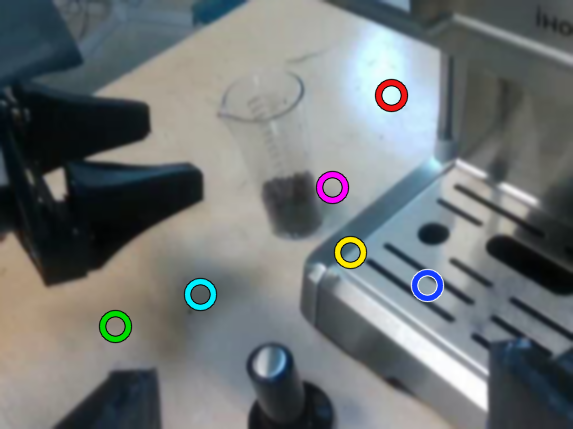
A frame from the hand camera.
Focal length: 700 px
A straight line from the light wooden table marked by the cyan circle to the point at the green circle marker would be 0.06 m long.
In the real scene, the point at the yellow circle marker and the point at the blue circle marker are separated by 0.05 m, point to point.
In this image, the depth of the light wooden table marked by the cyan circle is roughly 0.49 m.
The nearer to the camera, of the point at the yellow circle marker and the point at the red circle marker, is the point at the yellow circle marker.
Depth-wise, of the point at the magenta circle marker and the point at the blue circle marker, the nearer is the point at the blue circle marker.
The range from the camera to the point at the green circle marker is 0.48 m.
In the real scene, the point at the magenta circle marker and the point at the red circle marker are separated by 0.12 m, point to point.
